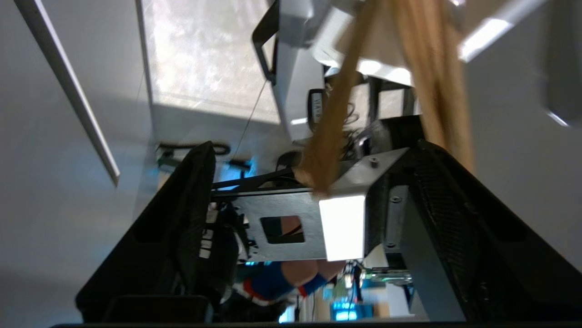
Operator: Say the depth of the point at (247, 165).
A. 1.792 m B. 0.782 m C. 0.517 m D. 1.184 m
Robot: D. 1.184 m
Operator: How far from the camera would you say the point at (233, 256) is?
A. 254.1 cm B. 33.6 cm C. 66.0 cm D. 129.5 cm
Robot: B. 33.6 cm
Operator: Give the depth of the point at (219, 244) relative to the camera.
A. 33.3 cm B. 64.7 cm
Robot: A. 33.3 cm
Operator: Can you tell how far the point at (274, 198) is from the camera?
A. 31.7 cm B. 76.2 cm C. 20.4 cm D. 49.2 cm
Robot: A. 31.7 cm
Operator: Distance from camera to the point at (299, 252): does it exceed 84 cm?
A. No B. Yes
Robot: A. No
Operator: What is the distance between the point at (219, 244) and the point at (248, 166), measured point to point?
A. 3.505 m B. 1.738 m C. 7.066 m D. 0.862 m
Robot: D. 0.862 m
